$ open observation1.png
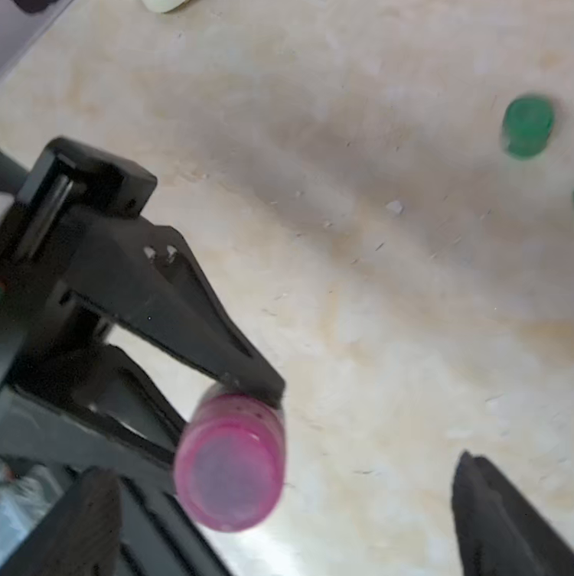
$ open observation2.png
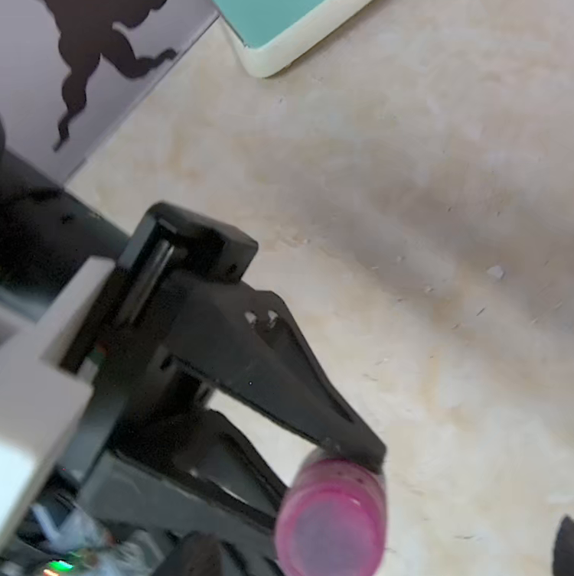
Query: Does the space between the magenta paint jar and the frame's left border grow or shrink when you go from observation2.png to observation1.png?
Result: shrink
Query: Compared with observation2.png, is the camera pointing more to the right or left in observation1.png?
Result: right
